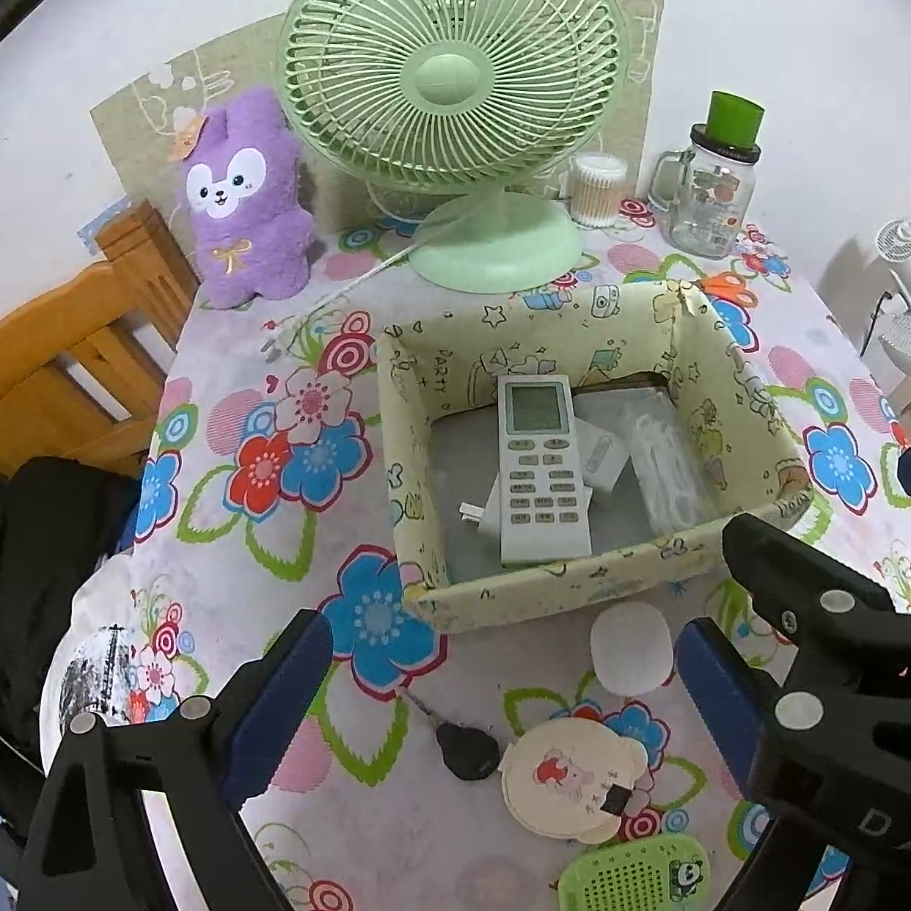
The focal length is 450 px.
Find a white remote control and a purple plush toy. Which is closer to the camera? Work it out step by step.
White remote control: at (543, 505), depth ≈ 22.5 cm
Purple plush toy: at (254, 233), depth ≈ 32.2 cm
Compare the depths: 22.5 < 32.2
Answer: white remote control
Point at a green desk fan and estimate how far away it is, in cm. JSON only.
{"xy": [393, 111], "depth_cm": 18.9}
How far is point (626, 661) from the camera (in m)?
0.230
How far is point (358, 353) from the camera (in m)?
0.353
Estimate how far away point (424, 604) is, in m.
0.171
